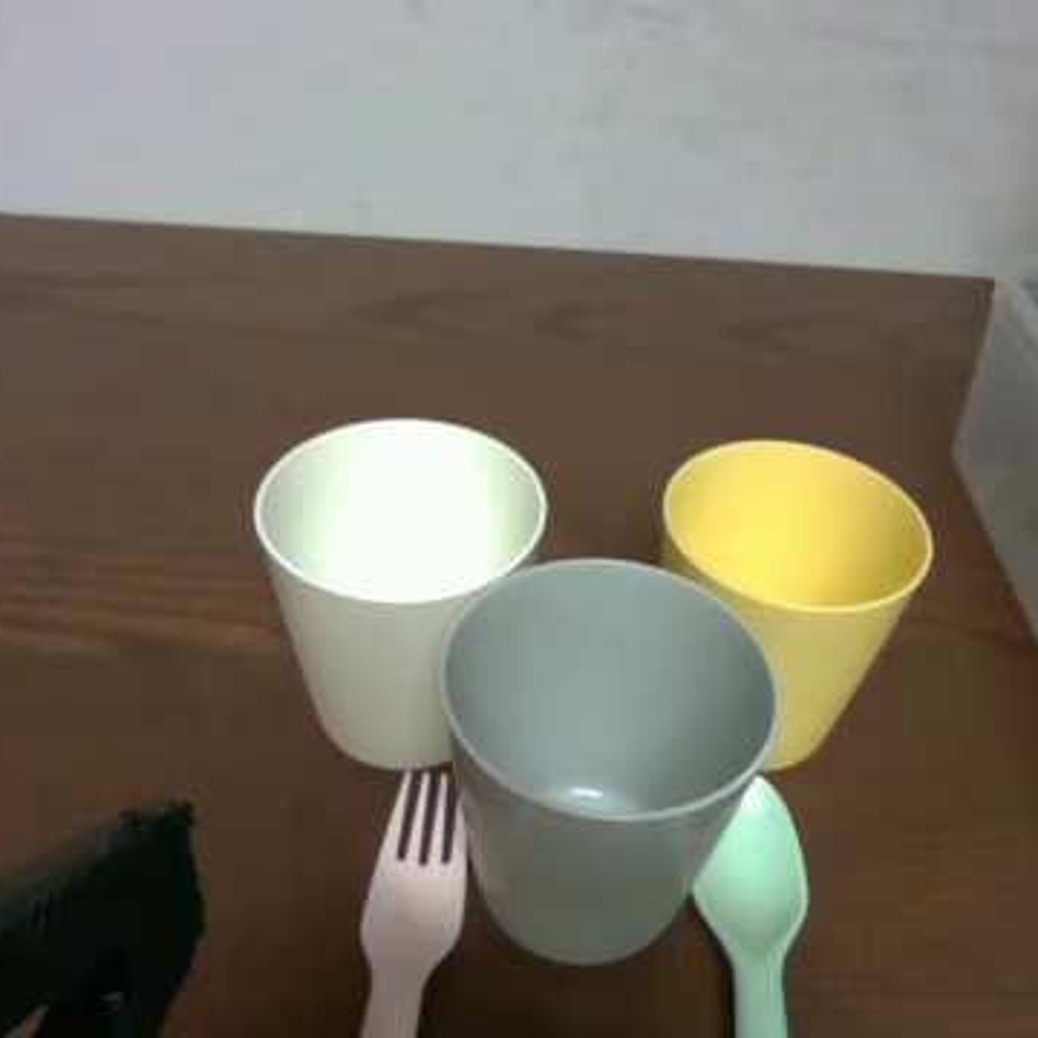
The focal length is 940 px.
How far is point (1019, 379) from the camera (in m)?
0.363
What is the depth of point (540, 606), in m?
0.239
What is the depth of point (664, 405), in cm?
46.4
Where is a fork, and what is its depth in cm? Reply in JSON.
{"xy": [416, 883], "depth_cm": 25.2}
